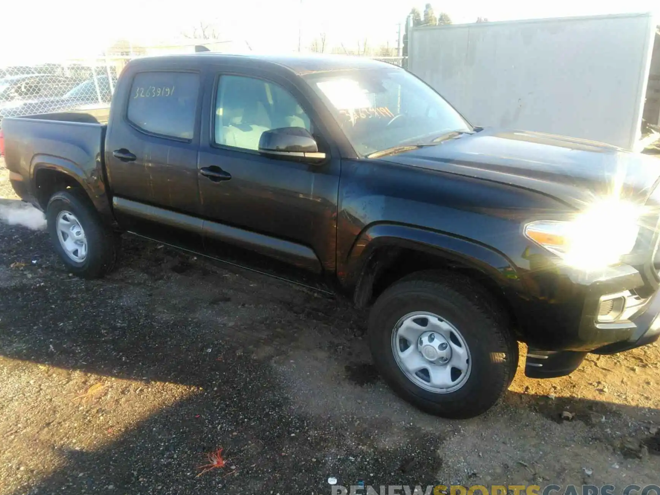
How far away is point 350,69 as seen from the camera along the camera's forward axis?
3532 mm

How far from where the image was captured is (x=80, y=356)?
3561 millimetres

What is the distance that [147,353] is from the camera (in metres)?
3.57

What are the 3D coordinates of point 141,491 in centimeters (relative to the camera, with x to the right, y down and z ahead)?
(-89, 116, 244)

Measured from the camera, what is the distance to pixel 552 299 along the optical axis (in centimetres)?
236

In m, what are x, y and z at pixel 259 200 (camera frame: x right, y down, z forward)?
(-0.44, -0.29, 3.24)

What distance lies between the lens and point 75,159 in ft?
14.1

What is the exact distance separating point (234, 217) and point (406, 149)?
3.98 feet

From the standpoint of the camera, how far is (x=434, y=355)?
278 centimetres

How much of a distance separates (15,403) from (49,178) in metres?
2.40

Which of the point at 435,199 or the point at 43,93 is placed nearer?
the point at 435,199

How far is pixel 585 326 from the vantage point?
93.2 inches

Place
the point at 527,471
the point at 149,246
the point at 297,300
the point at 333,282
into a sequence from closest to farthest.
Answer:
the point at 527,471 < the point at 333,282 < the point at 297,300 < the point at 149,246

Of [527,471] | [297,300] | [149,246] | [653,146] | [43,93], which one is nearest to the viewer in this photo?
[527,471]

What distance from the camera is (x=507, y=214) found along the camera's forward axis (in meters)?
2.39

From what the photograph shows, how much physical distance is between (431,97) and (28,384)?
3447mm

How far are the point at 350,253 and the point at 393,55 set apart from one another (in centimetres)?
2397

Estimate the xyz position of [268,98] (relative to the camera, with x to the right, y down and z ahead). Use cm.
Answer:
(-40, -96, 333)

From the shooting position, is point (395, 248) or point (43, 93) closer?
point (395, 248)

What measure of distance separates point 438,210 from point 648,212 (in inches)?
38.7

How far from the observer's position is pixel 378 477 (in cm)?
250

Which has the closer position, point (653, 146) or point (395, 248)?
point (395, 248)

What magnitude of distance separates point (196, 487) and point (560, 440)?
1877 mm
